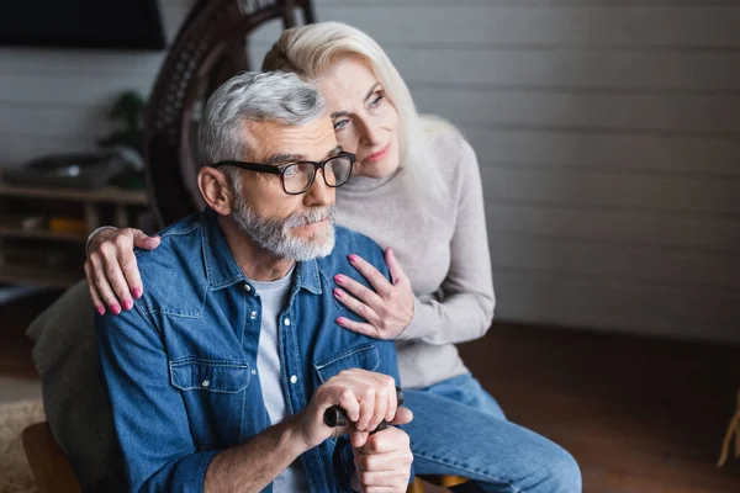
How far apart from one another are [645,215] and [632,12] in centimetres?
75

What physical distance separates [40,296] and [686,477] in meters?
2.96

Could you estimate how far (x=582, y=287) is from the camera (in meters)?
3.48

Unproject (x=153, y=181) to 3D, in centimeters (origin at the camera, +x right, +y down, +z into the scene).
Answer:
(-59, -18, 235)

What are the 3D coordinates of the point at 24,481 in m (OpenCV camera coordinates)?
(-1.00, 0.68, 2.52)

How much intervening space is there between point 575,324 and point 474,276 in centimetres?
190

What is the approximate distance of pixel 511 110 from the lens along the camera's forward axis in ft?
11.0

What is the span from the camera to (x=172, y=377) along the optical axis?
4.37ft

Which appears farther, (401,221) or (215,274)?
(401,221)

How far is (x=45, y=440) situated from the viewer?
1.56 m

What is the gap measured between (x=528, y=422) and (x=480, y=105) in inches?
49.0

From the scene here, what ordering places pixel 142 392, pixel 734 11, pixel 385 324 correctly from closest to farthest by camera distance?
1. pixel 142 392
2. pixel 385 324
3. pixel 734 11

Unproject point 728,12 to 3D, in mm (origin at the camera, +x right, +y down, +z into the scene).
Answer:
(1243, -811, 3014)

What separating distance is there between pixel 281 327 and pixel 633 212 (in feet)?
7.34

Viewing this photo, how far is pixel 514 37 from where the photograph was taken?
3266 millimetres

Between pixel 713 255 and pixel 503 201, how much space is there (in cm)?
82

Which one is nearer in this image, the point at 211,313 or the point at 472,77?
the point at 211,313

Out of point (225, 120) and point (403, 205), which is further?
point (403, 205)

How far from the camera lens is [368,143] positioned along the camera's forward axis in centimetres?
162

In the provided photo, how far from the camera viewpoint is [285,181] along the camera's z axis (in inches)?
52.6

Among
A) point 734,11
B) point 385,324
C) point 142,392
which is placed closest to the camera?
point 142,392

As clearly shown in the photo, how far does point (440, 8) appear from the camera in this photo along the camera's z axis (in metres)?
3.33

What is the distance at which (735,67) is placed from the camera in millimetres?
3068
